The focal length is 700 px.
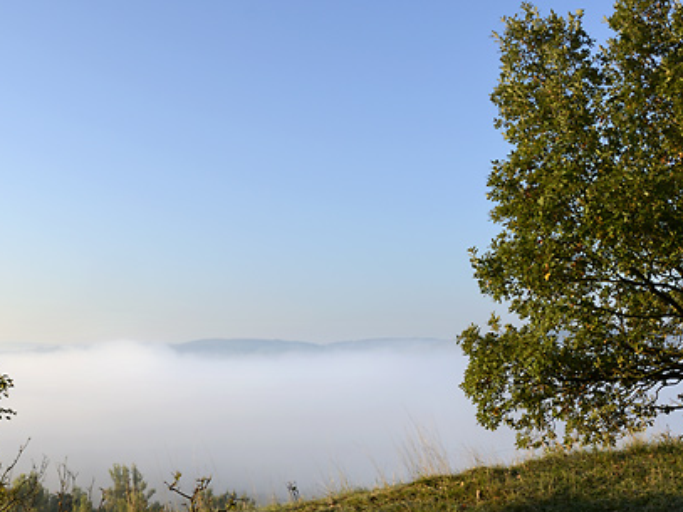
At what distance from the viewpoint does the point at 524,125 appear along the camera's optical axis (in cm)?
1524

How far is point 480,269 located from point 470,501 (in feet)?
16.2

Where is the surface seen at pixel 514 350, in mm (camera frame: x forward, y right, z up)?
(14156, 3536, -1917)

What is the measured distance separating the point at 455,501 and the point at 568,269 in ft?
16.4

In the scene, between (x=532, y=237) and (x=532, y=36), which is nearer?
(x=532, y=237)

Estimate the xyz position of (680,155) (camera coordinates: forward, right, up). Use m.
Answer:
(14.03, 6.95, 2.06)

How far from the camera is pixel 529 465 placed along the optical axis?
13.5m

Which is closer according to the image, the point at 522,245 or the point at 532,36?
the point at 522,245

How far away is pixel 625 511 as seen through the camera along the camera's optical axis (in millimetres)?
10348

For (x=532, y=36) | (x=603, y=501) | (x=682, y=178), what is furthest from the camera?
(x=532, y=36)

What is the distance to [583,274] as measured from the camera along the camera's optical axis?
1363 cm

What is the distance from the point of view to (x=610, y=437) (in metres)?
14.0

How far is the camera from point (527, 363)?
45.4ft

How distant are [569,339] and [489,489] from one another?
3.75 m

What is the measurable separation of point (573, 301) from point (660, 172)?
3030 mm

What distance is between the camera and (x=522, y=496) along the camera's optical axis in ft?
37.4

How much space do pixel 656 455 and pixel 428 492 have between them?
456 cm

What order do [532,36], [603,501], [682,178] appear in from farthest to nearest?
[532,36]
[682,178]
[603,501]

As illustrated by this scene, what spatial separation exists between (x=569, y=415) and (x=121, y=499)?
959cm

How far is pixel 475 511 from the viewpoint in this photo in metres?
10.9

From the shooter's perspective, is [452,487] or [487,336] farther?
[487,336]

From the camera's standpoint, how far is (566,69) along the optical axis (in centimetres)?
1578

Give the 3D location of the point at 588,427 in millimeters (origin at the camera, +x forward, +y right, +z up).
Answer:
(14025, 5016, -3474)
